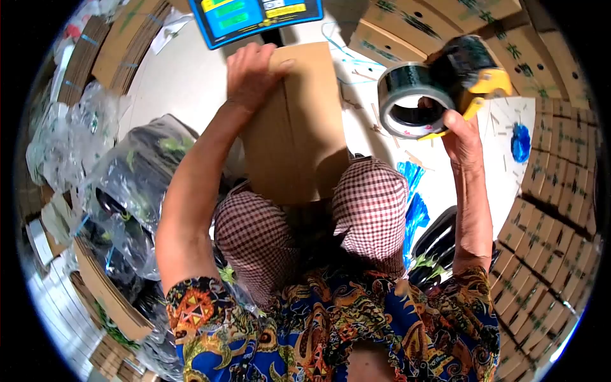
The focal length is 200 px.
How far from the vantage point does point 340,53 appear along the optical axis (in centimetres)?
54.2

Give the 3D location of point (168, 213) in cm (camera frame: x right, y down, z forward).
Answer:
(-16.8, 2.4, 18.4)

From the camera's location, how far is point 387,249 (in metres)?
0.271

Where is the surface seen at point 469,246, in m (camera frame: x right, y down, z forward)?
(0.280, 0.095, 0.252)

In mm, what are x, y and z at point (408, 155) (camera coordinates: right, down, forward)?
(348, -137, 633)

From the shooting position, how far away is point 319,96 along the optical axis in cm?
30.3

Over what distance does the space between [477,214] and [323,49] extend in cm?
38.5

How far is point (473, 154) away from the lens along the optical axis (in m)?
0.181

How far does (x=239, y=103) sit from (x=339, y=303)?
1.090ft

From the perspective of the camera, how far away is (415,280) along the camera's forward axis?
0.707 meters

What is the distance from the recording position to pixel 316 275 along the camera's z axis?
0.327m

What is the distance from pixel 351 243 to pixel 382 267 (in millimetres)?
93

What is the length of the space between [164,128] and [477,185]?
2.550ft

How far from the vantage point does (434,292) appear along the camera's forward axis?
0.240 metres

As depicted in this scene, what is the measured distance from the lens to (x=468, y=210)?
0.790 ft

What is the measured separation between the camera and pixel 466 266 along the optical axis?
0.242 meters
